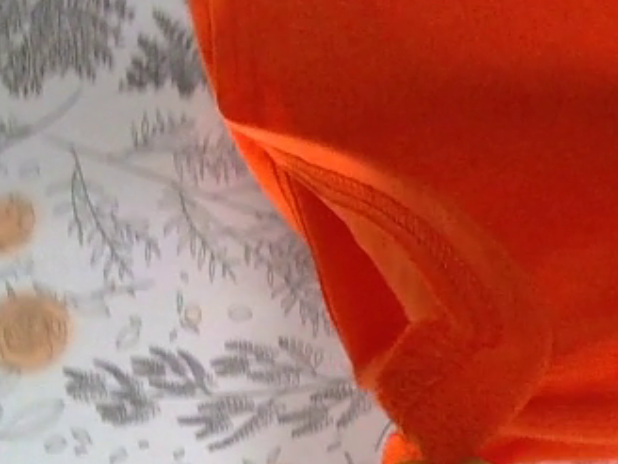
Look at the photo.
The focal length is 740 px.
For this image, is point [76, 417] less than 12 cm away from the camera? True or false?
false
Give me the range from the camera to point [225, 102].
around 27.9 cm
Between point [170, 57] and point [121, 272], how far is it?
around 8.3 cm
depth of point [170, 57]
around 29.0 cm
Say the depth of point [17, 281].
around 27.7 cm
How far is point [61, 402] from where the picture was taken?
around 27.0 cm
At what distance from the camera does point [121, 272] appear?
around 27.7 cm
In the actual world, point [17, 281] is how far from point [76, 417]?
around 5.2 cm
